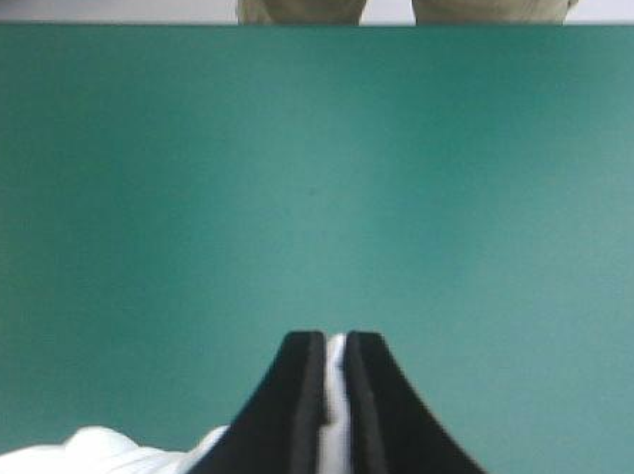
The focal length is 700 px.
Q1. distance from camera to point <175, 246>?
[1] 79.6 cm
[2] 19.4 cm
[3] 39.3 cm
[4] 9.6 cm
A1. 3

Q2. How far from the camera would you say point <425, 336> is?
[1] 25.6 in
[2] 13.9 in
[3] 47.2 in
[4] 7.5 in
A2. 2

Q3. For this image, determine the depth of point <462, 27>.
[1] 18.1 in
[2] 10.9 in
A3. 1

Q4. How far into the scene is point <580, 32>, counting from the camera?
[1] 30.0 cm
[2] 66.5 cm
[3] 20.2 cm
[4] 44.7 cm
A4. 4

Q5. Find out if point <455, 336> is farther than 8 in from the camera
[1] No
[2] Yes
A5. 2

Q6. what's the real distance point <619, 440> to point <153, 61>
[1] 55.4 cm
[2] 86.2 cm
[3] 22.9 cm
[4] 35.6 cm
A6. 4

